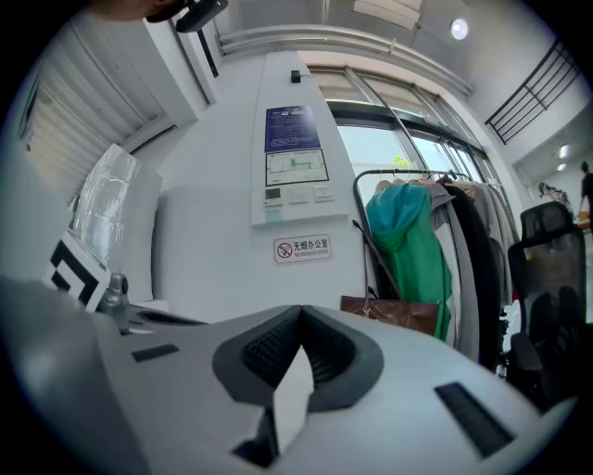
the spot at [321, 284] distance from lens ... 55.4 centimetres
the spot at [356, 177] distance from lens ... 61.4 centimetres
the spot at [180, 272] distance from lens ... 55.1 centimetres
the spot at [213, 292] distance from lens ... 54.1 centimetres
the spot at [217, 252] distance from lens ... 58.2 centimetres
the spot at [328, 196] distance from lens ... 59.3 centimetres
